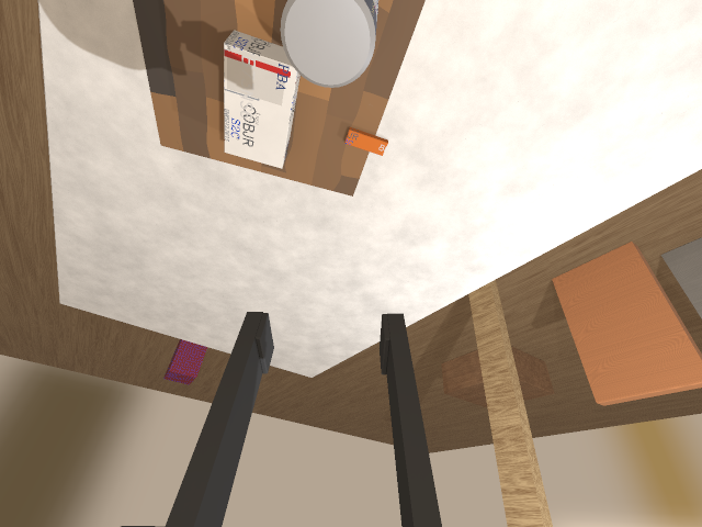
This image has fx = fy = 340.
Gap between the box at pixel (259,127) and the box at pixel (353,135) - 7.1 cm
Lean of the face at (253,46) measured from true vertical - 0°
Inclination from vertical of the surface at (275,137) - 90°
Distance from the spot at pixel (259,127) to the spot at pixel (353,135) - 11.7 cm
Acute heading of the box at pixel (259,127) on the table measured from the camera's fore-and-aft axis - 13°
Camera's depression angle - 38°
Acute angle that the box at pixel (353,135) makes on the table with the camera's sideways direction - 18°
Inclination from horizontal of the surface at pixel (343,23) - 0°
